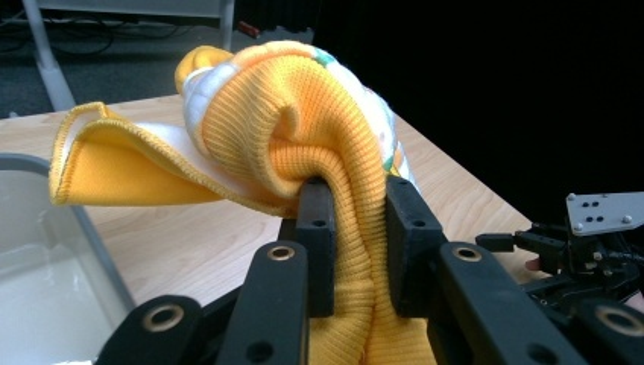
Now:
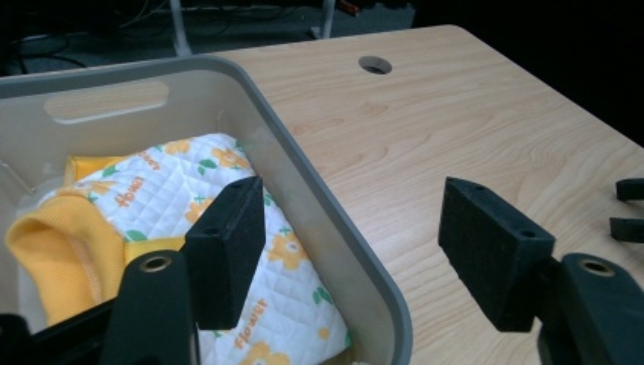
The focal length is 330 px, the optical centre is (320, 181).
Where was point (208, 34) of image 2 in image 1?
[85, 52]
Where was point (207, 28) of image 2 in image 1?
[83, 44]
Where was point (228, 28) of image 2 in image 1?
[111, 45]
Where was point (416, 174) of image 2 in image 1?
hidden
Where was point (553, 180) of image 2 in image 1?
hidden
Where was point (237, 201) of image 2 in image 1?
on the gripper
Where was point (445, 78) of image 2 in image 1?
hidden
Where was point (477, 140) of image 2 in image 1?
hidden
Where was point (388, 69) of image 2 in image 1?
hidden
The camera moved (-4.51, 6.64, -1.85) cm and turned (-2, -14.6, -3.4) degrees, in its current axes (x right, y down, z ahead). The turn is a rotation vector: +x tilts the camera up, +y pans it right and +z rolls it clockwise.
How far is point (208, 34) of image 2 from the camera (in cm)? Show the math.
Same point in image 1: (85, 52)
Lens distortion: small
Corrected for the turn = (85, 52) rotated by (2, 14.6, 3.4) degrees = (199, 46)
Disparity in y = 46 − 34 = 12 px
Pixels from centre = 46 − 181 = -135 px
Depth = (focal length × move down − pixels from centre × move ahead) / disparity = (330 × 6.64 − (-135) × (-1.85)) / 12 = (2191.2 − 249.75) / 12 = 1941.45 / 12 = 161.8 cm
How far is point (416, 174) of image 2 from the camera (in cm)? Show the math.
Same point in image 1: hidden, so can't triangulate
Estimated depth ≈ 33.8 cm
